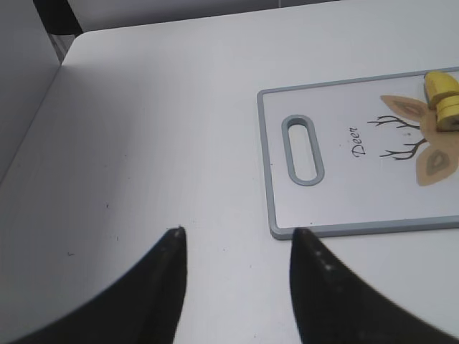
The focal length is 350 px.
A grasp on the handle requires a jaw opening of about 1.5 in.
